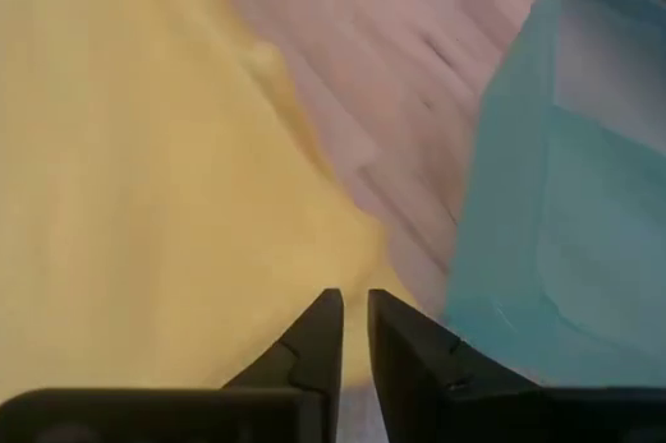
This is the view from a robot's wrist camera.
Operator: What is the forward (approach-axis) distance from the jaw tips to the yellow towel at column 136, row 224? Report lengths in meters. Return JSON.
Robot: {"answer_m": 0.063}
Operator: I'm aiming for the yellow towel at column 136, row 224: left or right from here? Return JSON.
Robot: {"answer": "left"}
